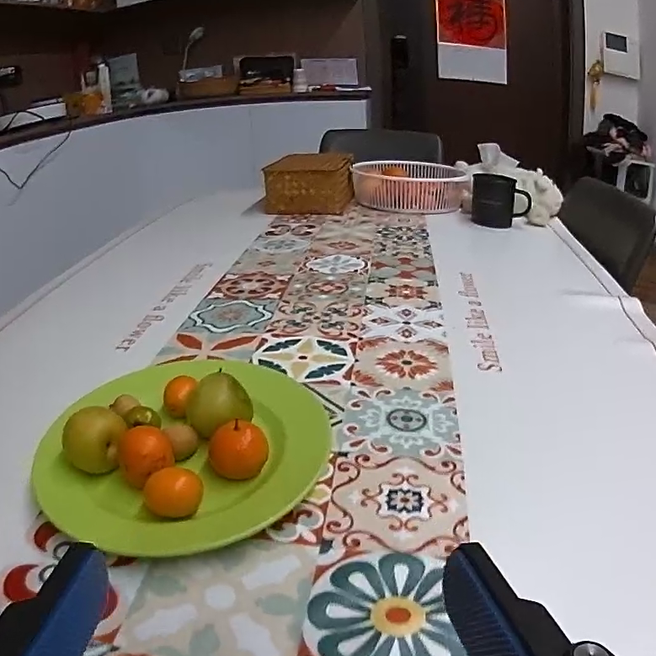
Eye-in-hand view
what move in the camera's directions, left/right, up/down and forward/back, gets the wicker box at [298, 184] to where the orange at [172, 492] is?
10.8 centimeters to the left, then 48.5 centimeters down, then 64.0 centimeters back
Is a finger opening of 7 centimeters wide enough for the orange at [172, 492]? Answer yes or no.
Yes
